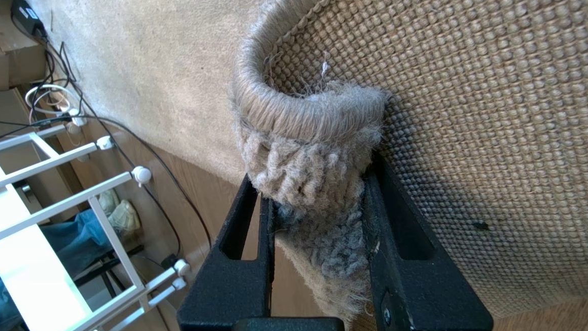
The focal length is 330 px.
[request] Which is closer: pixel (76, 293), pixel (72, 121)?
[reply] pixel (76, 293)
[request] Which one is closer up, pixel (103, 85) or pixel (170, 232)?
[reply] pixel (103, 85)
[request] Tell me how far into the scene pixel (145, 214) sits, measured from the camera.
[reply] approximately 118.4 cm
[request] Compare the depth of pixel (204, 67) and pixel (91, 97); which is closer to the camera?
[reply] pixel (204, 67)
